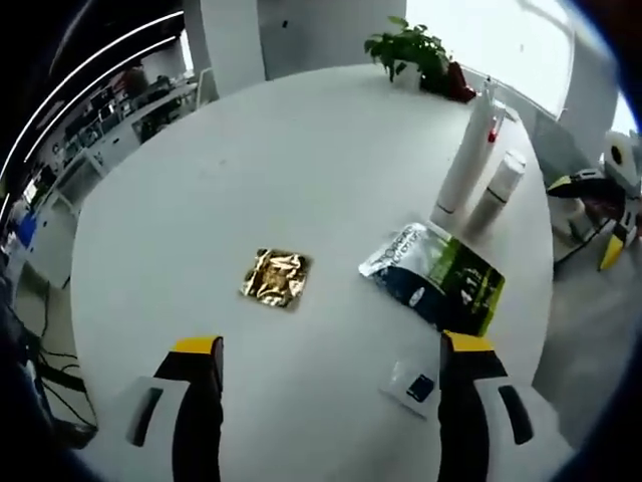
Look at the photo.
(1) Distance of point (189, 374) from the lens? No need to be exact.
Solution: Around 6 cm.
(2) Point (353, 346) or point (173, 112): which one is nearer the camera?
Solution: Point (353, 346).
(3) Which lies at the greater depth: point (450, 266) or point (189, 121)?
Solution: Point (189, 121).
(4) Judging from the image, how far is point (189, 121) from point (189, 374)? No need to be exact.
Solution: Around 84 cm.
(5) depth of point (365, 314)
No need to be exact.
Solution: Around 19 cm.
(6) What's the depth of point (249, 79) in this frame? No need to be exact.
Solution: Around 203 cm.
